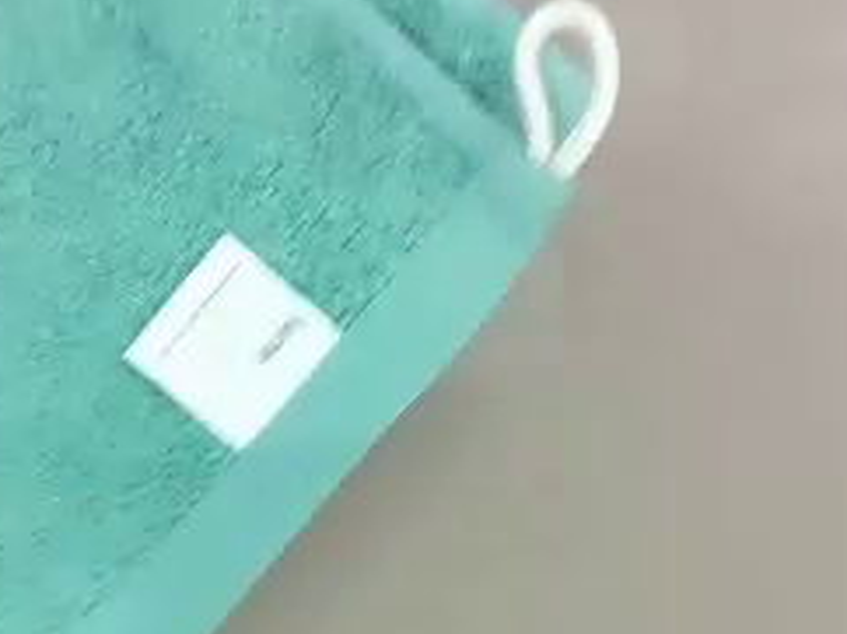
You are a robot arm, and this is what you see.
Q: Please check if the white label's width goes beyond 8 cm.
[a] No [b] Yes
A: a
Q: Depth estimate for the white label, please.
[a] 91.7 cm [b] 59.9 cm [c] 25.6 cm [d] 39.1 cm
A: c
